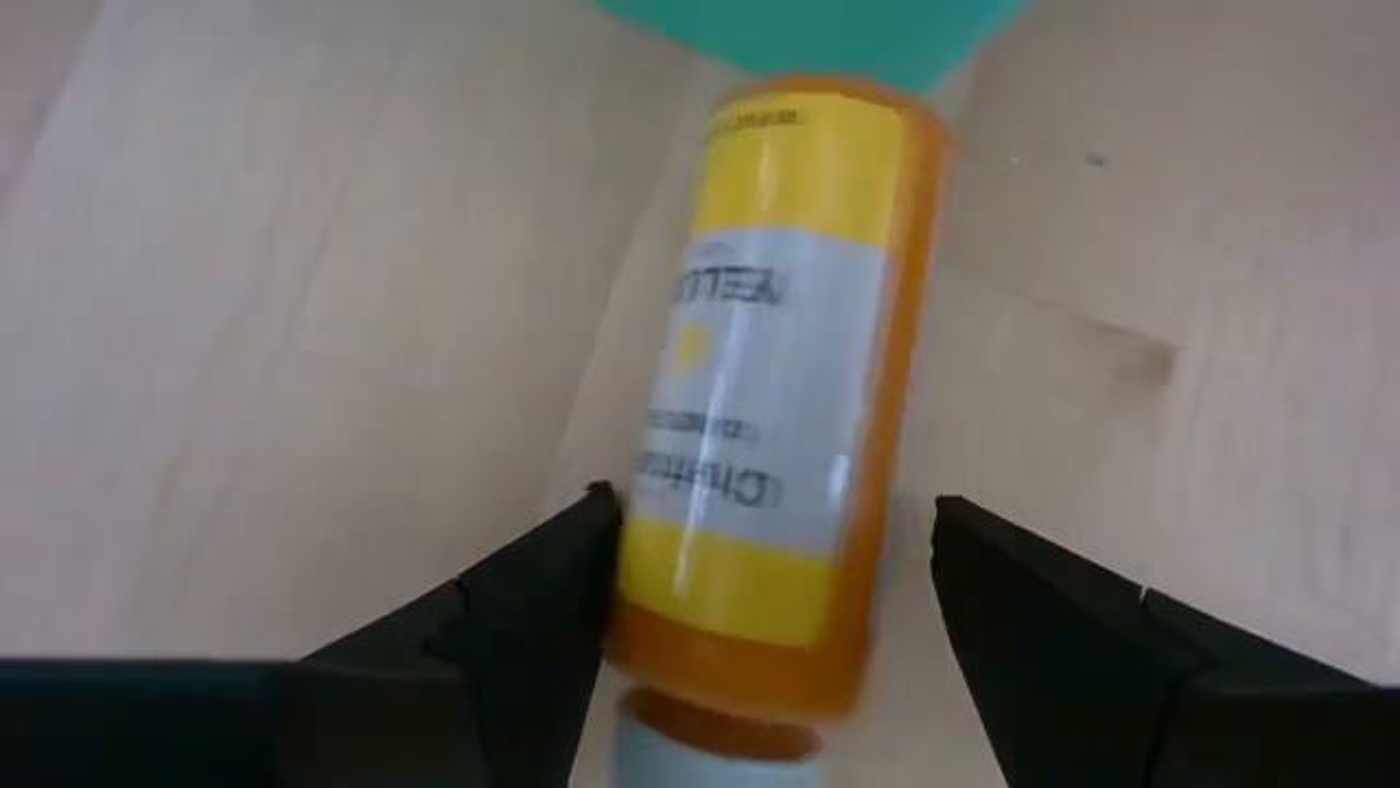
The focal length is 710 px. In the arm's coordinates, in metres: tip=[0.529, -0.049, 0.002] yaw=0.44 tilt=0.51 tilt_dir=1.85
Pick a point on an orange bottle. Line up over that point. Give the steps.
Orange bottle: pixel (766, 373)
Spot straight below the gripper: (772, 524)
Offset right in the picture: about -0.006 m
Offset up in the picture: about 0.017 m
Picture right, in the arm's axes = (cos(yaw), sin(yaw)) = (cos(0.44), sin(0.44)) = (0.905, 0.426)
Picture up, in the arm's axes = (-sin(yaw), cos(yaw)) = (-0.426, 0.905)
Move = offset right * picture right + offset up * picture up = -0.006 * (0.905, 0.426) + 0.017 * (-0.426, 0.905) = (-0.013, 0.013) m
New position = tip + move = (0.529, -0.049) + (-0.013, 0.013) = (0.516, -0.036) m
Distance to move = sqrt((-0.013)^2 + 0.013^2) = 0.018 m
Lined up already (within 0.02 m)? 0.018 < 0.02, so yes
